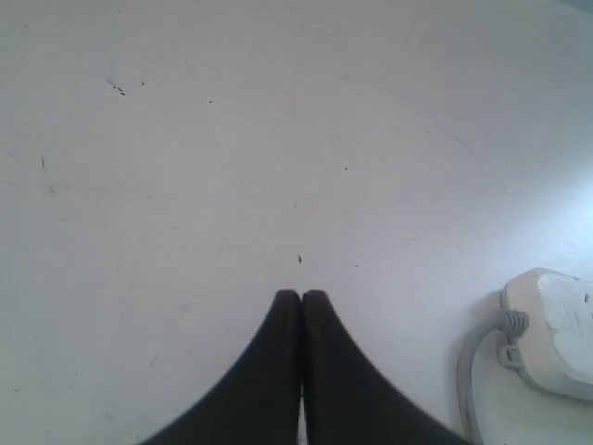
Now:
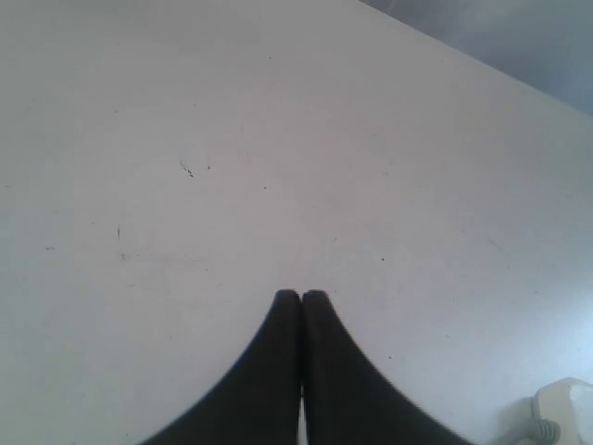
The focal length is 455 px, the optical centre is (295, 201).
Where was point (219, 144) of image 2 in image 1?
[152, 56]
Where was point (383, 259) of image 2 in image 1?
[345, 168]
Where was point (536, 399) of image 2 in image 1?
[504, 291]
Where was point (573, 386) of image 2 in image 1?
[541, 275]
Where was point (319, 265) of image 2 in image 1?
[276, 181]
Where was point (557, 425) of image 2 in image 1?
[526, 315]
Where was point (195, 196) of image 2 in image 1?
[129, 116]
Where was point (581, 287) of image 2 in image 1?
[548, 179]
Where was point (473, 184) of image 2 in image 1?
[438, 83]
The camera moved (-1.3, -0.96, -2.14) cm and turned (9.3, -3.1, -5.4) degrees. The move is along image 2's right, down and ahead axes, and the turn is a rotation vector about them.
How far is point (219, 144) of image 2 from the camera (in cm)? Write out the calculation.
In image 1: (152, 56)
Lens distortion: small
Corrected for the turn = (152, 56) rotated by (-9.3, 3.1, 5.4) degrees = (194, 125)
Parallax in x = 194 - 219 = -25 px
Pixels from centre = 194 - 295 = -101 px
Depth = (focal length * move right - pixels from centre * move ahead) / parallax = (455 * (-1.3) - (-101) * (-2.14)) / (-25) = (-591.5 - 216.14) / (-25) = -807.64 / (-25) = 32.3 cm
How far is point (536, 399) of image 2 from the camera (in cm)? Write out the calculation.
In image 1: (504, 291)
Lens distortion: small
Corrected for the turn = (504, 291) rotated by (-9.3, 3.1, 5.4) degrees = (533, 397)
Parallax in x = 533 - 536 = -3 px, too small to triangulate
Estimated depth ~ 28.8 cm
